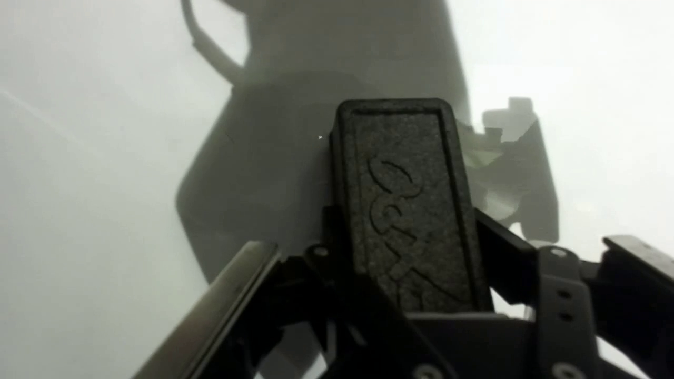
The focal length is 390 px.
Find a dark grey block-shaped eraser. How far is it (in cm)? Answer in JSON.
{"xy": [401, 182], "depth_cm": 13.7}
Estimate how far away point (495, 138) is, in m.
0.192
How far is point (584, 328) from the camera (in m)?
0.083
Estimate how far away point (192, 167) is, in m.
0.191
